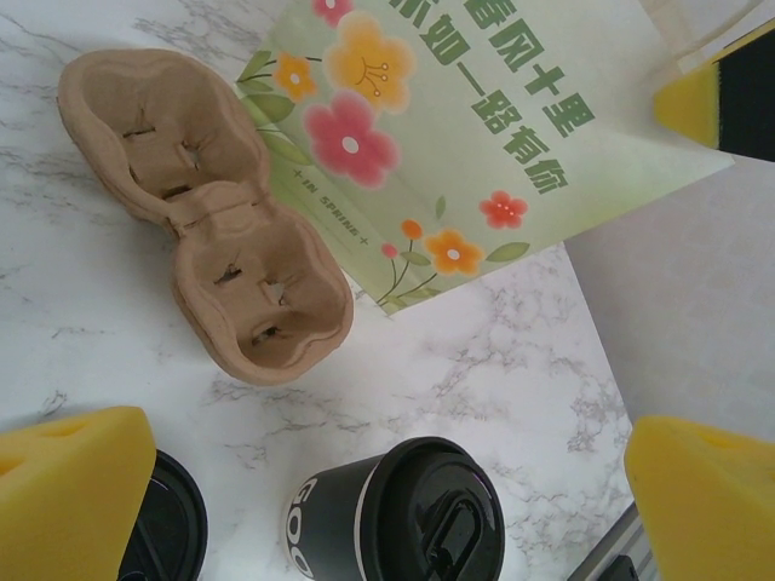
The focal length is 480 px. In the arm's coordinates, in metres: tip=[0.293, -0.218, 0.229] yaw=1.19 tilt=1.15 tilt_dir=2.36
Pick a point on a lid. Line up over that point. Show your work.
Lid: pixel (442, 533)
Spot straight below the gripper: (115, 491)
Error right in the picture ≈ 0.114 m
Error up in the picture ≈ -0.017 m
Picture right, in the arm's axes = (cos(yaw), sin(yaw)) = (cos(1.19), sin(1.19)) = (0.372, 0.928)
Picture up, in the arm's axes = (-sin(yaw), cos(yaw)) = (-0.928, 0.372)
Move = error right * picture right + error up * picture up = 0.114 * (0.372, 0.928) + (-0.017) * (-0.928, 0.372) = (0.058, 0.099) m
New position = tip + move = (0.293, -0.218) + (0.058, 0.099) = (0.351, -0.119) m
Distance to move = sqrt(0.058^2 + 0.099^2) = 0.115 m
Already lined up (within 0.02 m)? 0.115 >= 0.02, so no
